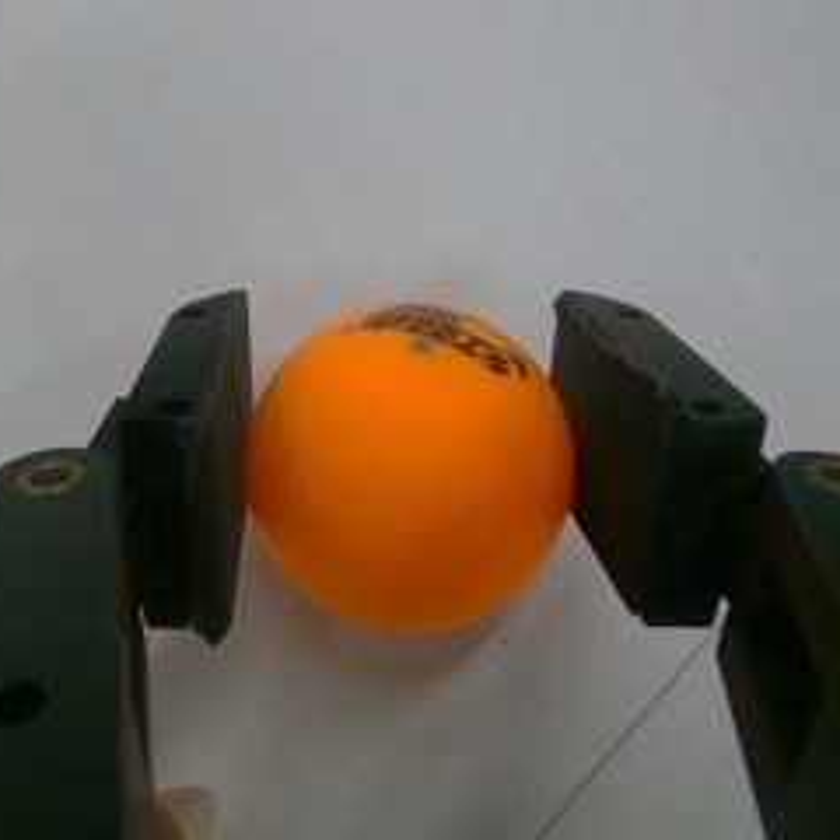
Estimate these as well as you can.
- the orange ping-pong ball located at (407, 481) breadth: 38 mm
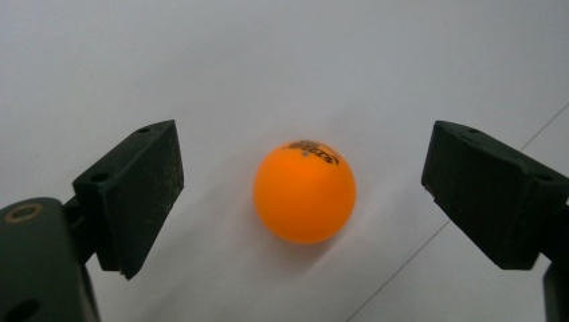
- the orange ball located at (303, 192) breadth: 38 mm
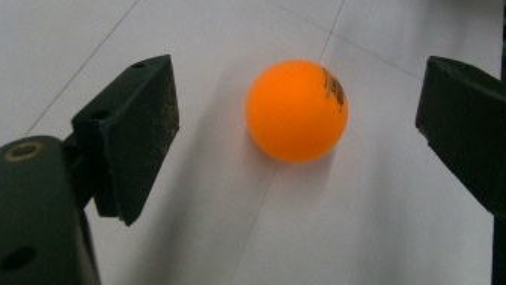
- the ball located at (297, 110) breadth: 37 mm
